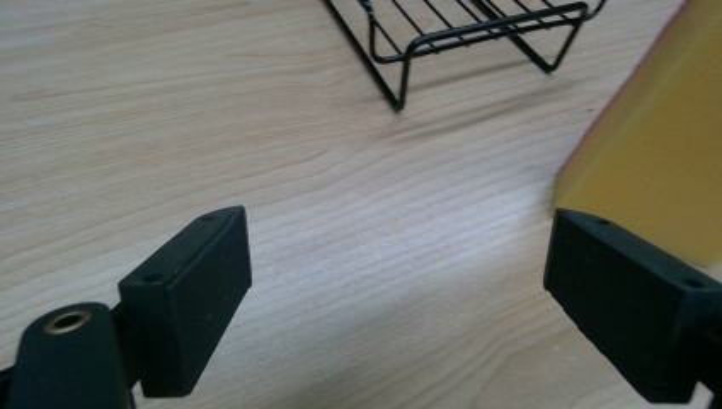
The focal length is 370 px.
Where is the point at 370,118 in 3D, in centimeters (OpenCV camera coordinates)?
(0.5, -4.7, 20.3)

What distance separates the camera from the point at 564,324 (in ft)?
0.476

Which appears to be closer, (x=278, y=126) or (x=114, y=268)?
(x=114, y=268)

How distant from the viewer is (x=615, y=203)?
0.494ft

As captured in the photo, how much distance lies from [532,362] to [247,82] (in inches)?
7.87

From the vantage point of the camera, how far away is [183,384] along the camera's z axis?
0.065 meters

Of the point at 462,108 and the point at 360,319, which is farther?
the point at 462,108

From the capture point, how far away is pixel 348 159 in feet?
0.614

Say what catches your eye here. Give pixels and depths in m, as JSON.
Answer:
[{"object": "yellow block", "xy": [656, 154], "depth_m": 0.127}]

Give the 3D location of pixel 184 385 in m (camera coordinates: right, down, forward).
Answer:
(-0.031, 0.032, 0.065)

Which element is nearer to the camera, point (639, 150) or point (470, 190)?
point (639, 150)

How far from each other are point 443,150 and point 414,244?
2.28 inches

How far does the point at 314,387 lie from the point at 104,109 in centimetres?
18.2

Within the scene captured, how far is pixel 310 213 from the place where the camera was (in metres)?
0.169

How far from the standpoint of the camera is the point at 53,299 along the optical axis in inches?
5.61

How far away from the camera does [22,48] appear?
223mm

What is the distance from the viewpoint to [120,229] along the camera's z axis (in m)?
0.160

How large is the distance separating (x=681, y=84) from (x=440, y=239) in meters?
0.096
